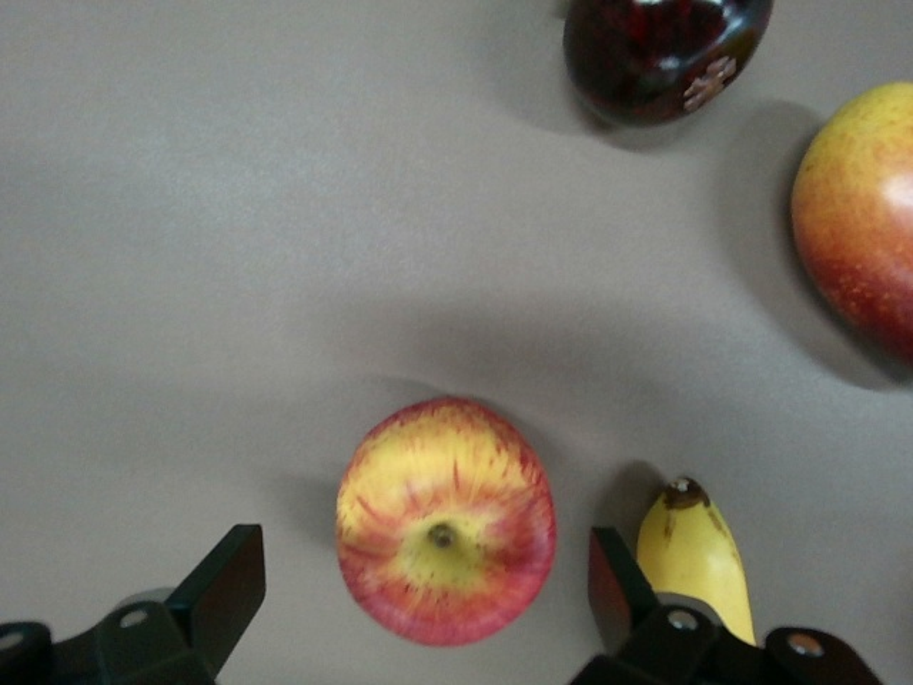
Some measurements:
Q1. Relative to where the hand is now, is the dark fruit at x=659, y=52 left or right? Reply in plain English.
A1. Right, as far as I can tell.

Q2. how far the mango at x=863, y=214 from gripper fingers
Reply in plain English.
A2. 172 millimetres, roughly.

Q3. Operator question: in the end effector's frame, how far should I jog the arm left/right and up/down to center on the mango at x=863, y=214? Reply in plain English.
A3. In the gripper frame, pointing the fingers straight at the mango at x=863, y=214 calls for a shift of 137 millimetres to the right and 103 millimetres up.

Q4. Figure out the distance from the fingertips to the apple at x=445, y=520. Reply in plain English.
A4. Close to 13 millimetres.

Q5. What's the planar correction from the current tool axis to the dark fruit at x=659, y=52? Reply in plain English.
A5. Go 68 millimetres to the right and 148 millimetres up.

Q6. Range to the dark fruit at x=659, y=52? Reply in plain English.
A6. About 159 millimetres from the camera.

